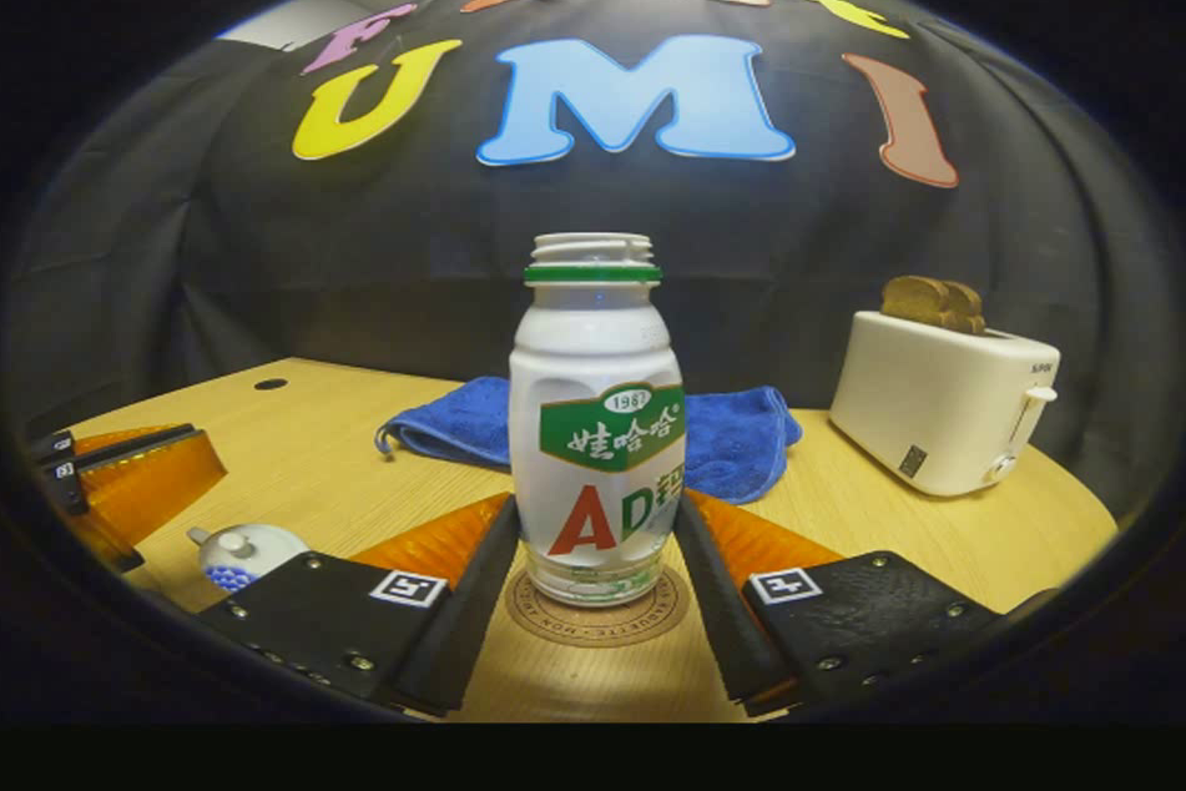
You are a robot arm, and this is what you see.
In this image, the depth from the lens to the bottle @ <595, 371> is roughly 9.9 centimetres.
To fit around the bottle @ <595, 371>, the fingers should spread 5.3 centimetres.
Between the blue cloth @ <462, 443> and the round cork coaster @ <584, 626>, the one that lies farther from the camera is the blue cloth.
